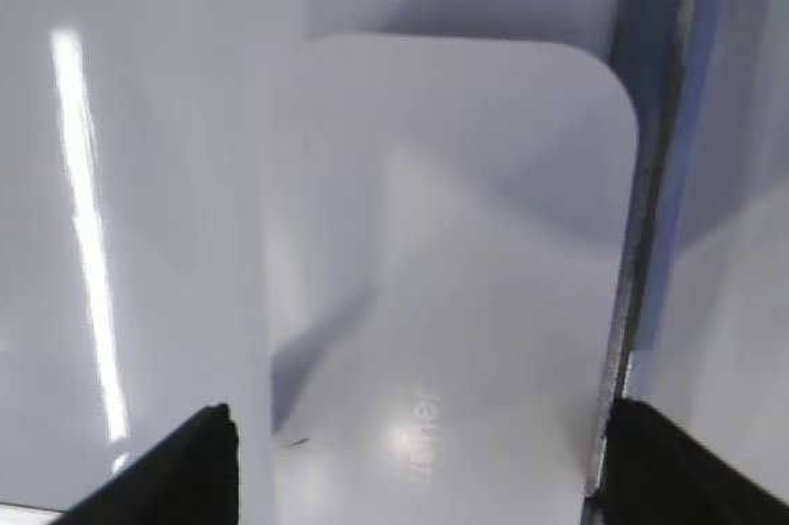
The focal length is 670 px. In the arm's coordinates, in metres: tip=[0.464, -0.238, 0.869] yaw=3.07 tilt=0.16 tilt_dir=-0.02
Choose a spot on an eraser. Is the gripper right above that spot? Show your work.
Eraser: pixel (449, 343)
Where the gripper would land: (421, 429)
Offset right in the image ≈ 0.005 m
Offset up in the image ≈ 0.018 m
Image right, in the arm's axes = (cos(yaw), sin(yaw)) = (cos(3.07), sin(3.07)) = (-0.997, 0.072)
Image up, in the arm's axes = (-sin(yaw), cos(yaw)) = (-0.072, -0.997)
Move = offset right × image right + offset up × image up = 0.005 × (-0.997, 0.072) + 0.018 × (-0.072, -0.997) = (-0.006, -0.018) m
Target = tip + move = (0.464, -0.238) + (-0.006, -0.018) = (0.458, -0.256) m
Length of the move = √((-0.006)² + (-0.018)²) = 0.019 m
Lined up (within 0.02 m)? 0.019 < 0.02, so yes
